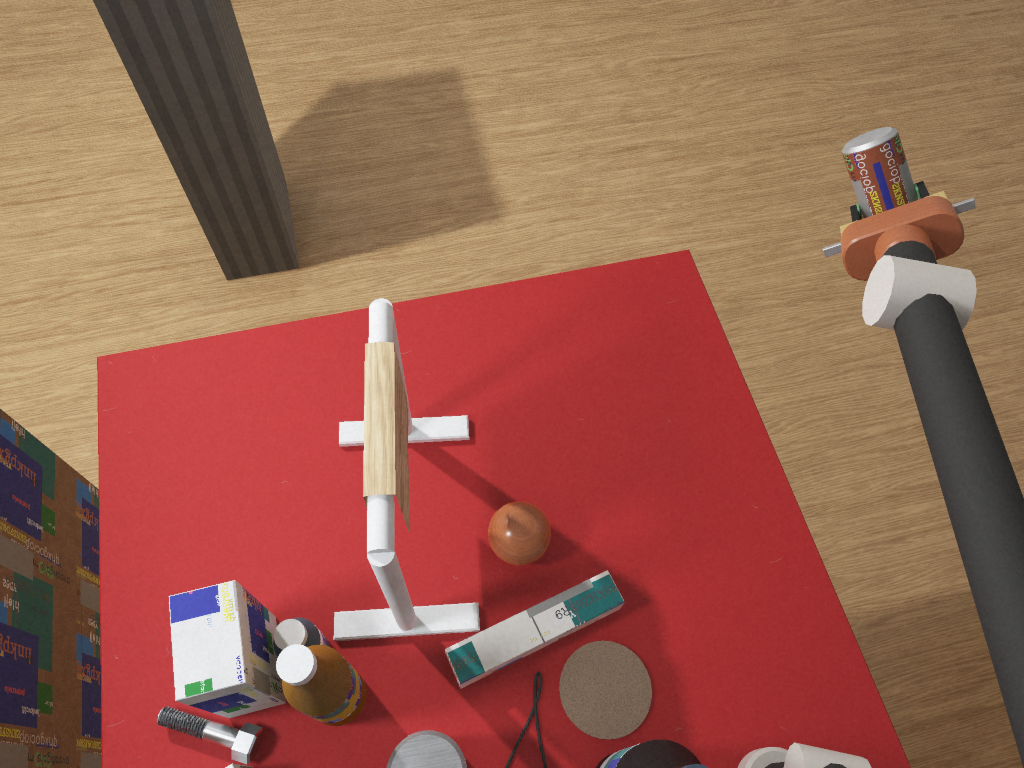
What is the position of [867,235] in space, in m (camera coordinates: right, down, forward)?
(0.312, -0.130, 0.696)

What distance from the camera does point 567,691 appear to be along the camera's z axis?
85.8 cm

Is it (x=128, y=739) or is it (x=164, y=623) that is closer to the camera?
(x=128, y=739)

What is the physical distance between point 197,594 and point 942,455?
0.623m

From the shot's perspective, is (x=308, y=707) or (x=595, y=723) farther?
(x=595, y=723)

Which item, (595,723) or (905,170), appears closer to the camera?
(905,170)

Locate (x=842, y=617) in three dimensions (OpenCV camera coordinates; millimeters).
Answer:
(379, 268, 911)

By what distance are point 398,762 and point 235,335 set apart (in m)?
0.586

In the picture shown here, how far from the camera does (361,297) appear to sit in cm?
212.0

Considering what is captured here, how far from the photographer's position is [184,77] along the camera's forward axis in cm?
155.4

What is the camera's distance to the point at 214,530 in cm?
92.8

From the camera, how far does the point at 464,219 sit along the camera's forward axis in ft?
7.401

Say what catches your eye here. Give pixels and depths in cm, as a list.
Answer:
- coaster (605, 690): 86.0 cm
- ball (519, 533): 86.9 cm

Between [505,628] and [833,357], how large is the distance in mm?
1543

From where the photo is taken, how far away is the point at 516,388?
1.031 meters

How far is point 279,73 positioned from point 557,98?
87.7 centimetres

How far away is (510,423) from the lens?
3.305 feet

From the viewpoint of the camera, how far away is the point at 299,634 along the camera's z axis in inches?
30.60
